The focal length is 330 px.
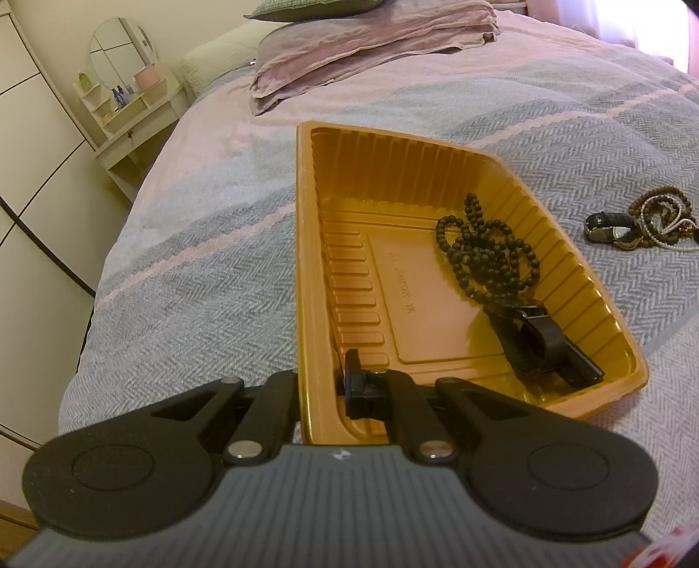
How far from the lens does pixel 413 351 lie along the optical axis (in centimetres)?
19.8

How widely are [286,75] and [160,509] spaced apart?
2.835ft

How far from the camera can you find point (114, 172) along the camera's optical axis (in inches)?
59.49

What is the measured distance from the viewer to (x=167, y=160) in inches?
30.71

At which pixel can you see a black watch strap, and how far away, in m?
(537,341), 0.176 m

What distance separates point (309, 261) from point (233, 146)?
577 mm

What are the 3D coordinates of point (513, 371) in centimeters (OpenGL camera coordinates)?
(11.4, -6.2, -18.9)

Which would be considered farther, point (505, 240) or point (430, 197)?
point (430, 197)

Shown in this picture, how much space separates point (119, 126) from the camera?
149.6cm

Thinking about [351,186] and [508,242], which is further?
[351,186]

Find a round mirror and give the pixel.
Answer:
[125,80]

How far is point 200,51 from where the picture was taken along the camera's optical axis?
51.79 inches

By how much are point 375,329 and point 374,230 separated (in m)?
0.10

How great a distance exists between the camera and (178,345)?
0.32 metres

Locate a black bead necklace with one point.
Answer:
[485,249]

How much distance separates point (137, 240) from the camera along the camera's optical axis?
523 millimetres

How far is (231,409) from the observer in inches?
3.05

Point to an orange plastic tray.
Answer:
(305, 244)

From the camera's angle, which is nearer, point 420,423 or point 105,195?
point 420,423

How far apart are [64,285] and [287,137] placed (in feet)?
4.64

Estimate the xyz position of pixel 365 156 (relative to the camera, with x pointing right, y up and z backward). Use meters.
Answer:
(0.020, 0.107, -0.269)

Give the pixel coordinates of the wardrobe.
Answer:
(26, 174)
